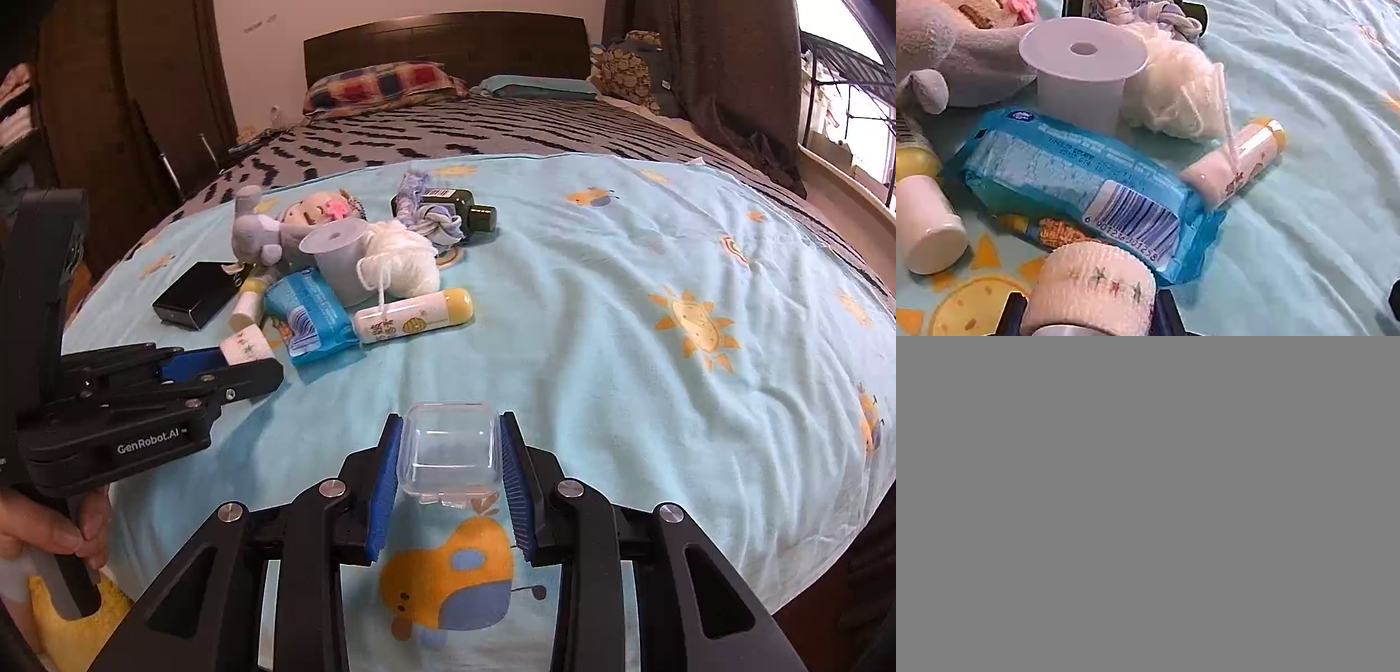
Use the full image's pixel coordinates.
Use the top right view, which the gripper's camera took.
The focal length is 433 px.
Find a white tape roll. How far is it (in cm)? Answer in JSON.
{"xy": [1091, 316], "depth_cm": 9.7}
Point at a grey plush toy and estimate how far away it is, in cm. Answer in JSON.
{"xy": [902, 46], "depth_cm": 11.0}
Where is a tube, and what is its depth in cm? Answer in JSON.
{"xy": [1238, 162], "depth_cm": 16.2}
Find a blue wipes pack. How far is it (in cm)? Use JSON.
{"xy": [1085, 187], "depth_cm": 13.6}
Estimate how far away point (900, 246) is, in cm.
12.7
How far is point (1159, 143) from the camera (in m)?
0.18
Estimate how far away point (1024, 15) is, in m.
0.17
